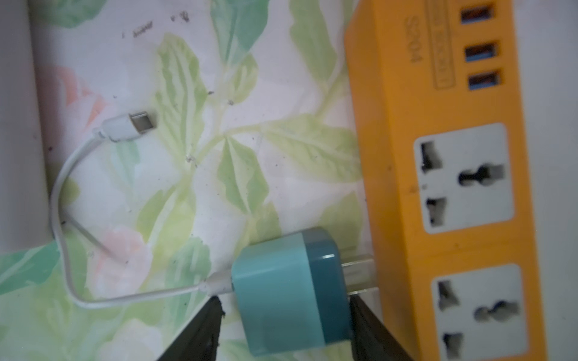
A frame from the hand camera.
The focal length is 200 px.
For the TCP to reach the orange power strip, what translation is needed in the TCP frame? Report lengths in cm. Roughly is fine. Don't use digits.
Five centimetres right, nine centimetres up, two centimetres forward
